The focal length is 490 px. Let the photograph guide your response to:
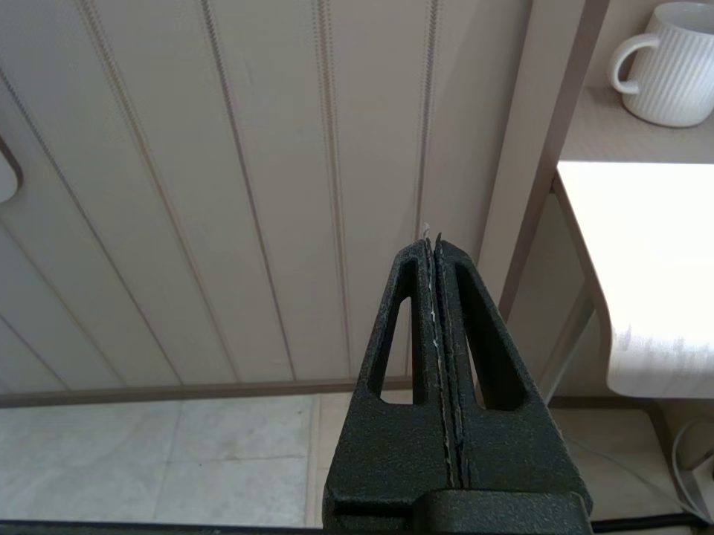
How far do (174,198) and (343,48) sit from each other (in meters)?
0.346

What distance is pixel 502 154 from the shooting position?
65.2cm

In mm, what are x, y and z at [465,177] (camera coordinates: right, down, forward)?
(157, -129, 692)

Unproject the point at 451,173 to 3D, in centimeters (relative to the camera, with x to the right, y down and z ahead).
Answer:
(13.6, -13.4, 68.8)

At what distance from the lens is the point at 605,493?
959 mm

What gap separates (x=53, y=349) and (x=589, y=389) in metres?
1.190

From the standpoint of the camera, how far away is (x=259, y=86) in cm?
59.8

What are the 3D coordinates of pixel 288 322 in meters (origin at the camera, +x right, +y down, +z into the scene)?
(-0.135, 0.111, 0.976)

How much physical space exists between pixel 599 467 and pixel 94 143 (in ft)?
3.621

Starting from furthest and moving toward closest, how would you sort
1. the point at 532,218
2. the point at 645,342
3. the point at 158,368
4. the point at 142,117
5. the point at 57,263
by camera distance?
1. the point at 158,368
2. the point at 57,263
3. the point at 142,117
4. the point at 532,218
5. the point at 645,342

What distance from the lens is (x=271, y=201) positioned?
0.739 metres

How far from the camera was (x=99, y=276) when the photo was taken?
2.884 feet

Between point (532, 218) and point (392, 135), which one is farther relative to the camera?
point (392, 135)

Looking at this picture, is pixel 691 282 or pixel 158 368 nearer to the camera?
pixel 691 282

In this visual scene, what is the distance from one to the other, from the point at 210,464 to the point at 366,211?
0.678 metres

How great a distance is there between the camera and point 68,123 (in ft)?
2.115

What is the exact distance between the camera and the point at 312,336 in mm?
1017

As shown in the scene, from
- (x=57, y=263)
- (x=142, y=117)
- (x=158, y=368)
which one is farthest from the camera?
(x=158, y=368)

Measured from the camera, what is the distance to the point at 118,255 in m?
0.838

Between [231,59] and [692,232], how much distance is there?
20.17 inches

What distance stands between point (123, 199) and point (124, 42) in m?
0.249

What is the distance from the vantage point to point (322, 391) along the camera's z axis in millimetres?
1158
